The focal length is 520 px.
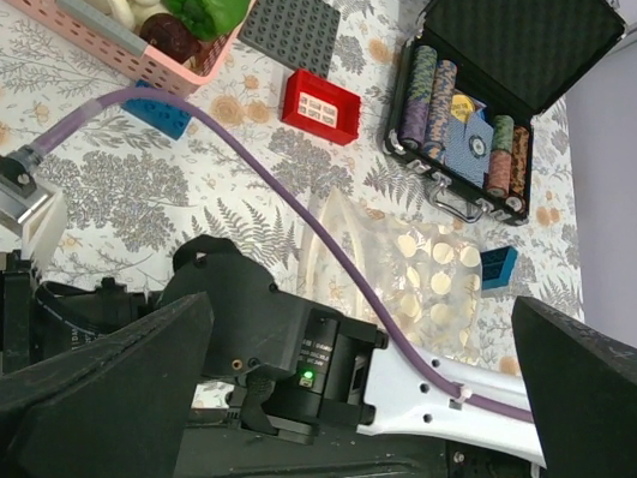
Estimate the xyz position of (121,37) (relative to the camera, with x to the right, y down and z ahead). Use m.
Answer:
(-0.178, -0.184, 0.486)

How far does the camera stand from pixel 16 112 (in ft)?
1.662

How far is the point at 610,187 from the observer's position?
0.973 metres

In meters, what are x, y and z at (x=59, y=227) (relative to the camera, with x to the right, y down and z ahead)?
(-0.153, -0.007, 0.321)

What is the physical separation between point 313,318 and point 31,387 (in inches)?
9.34

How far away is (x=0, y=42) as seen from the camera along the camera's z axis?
0.512m

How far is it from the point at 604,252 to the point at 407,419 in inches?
32.51

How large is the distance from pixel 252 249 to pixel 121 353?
0.506 meters

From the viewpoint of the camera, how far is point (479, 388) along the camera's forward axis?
0.323m

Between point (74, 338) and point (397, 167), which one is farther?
point (397, 167)

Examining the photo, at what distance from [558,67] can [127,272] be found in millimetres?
747

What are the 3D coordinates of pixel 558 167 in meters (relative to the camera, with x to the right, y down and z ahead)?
(0.480, -0.143, 0.988)

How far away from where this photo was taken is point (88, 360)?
0.095 metres

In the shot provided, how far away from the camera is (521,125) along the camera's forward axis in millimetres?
878

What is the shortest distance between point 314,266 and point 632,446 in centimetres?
56.6

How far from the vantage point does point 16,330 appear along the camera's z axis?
25.2 cm

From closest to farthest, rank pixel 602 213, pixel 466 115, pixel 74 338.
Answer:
pixel 74 338
pixel 466 115
pixel 602 213

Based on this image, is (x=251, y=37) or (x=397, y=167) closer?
(x=251, y=37)

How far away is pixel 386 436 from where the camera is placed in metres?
0.642

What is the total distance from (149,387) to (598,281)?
1036 mm

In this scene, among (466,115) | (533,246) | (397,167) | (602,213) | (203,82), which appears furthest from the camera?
(602,213)

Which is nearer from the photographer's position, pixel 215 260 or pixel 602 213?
pixel 215 260

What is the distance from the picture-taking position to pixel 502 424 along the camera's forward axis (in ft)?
1.066
